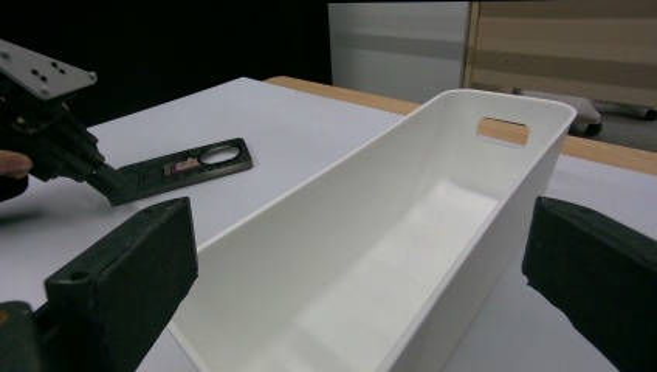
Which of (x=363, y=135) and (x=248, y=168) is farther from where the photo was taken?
(x=363, y=135)

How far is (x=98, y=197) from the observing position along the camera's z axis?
381mm

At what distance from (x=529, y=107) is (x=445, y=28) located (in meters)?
1.330

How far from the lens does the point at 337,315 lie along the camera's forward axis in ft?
0.723

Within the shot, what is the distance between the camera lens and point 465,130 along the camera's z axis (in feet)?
0.977

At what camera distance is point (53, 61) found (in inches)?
11.22

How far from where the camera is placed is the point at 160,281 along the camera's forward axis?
0.072 meters

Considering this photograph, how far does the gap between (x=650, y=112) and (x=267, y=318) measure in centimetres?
220.2

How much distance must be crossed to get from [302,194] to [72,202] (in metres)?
0.334

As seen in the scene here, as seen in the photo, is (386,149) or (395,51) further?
(395,51)

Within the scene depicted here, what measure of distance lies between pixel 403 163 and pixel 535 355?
0.149 m

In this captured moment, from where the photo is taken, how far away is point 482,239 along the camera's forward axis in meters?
0.146

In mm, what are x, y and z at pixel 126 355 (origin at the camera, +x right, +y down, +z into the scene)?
(-37, 31, 61)

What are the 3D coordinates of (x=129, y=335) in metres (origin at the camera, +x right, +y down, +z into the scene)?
(-0.037, 0.028, 0.062)

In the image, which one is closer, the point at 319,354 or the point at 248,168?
the point at 319,354

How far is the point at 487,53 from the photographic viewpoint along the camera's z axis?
135.0 centimetres

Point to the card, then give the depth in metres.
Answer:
[186,166], 0.403 metres

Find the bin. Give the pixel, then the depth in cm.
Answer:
(372,233), 26.2 cm

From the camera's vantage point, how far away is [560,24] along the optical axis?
3.770 feet
